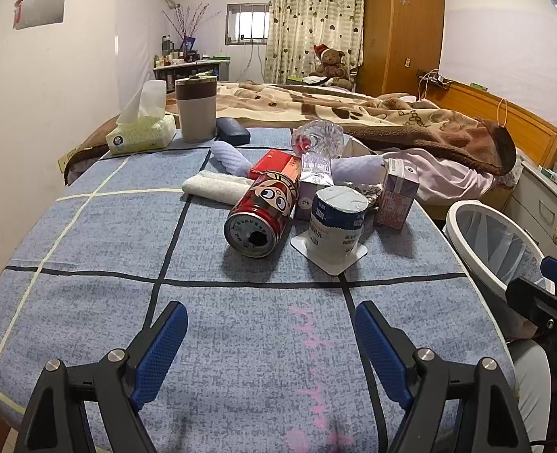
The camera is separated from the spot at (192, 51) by 2.043 metres.
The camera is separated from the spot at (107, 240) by 0.229 metres.
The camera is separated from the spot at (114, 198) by 0.293 metres.
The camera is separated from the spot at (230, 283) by 0.203 metres.
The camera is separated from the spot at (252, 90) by 1.291 metres.
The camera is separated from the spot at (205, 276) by 0.206 metres.
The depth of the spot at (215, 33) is 2.088 metres.
